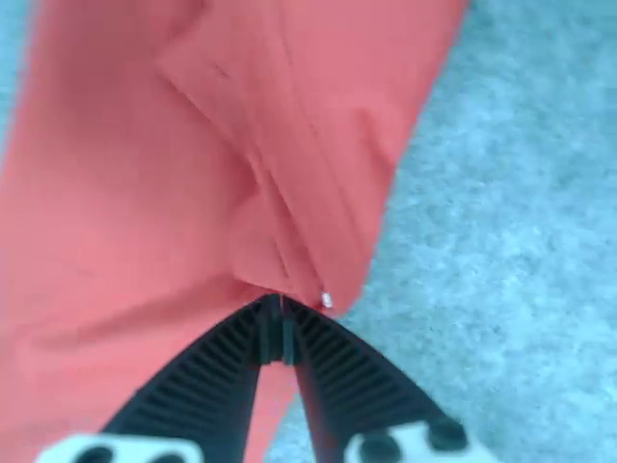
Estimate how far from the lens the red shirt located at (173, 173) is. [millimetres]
roughly 169 mm
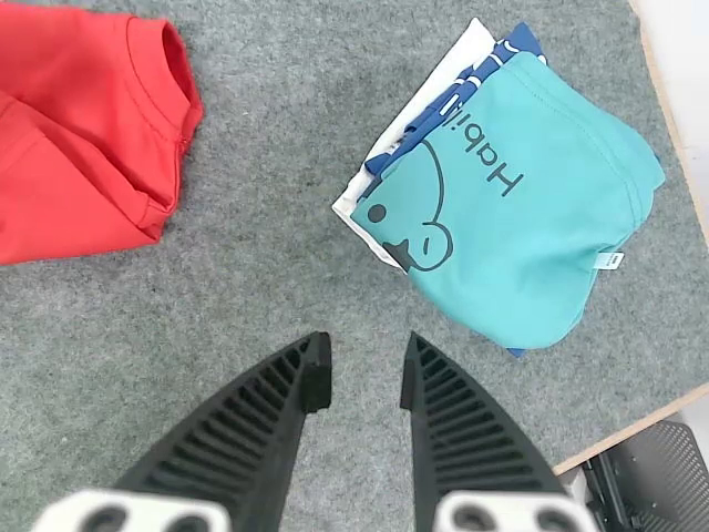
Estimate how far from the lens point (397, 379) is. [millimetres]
roughly 322 mm
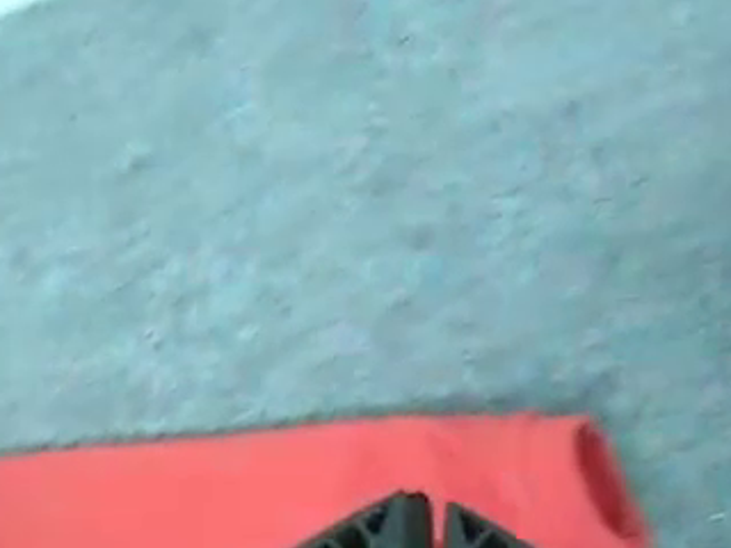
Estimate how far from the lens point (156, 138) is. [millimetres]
roughly 428 mm
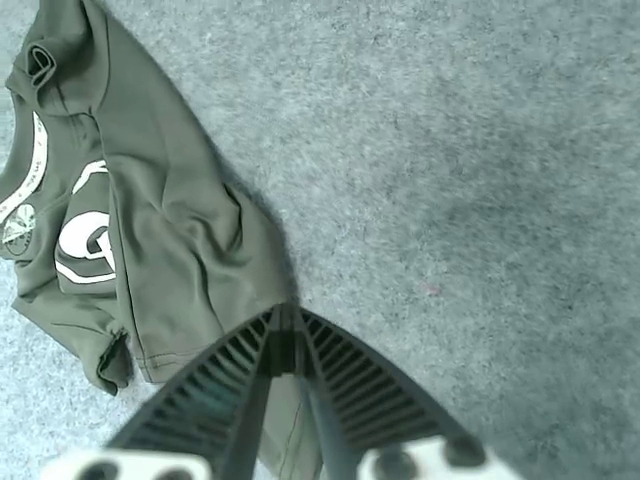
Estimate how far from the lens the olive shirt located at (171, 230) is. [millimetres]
roughly 291 mm
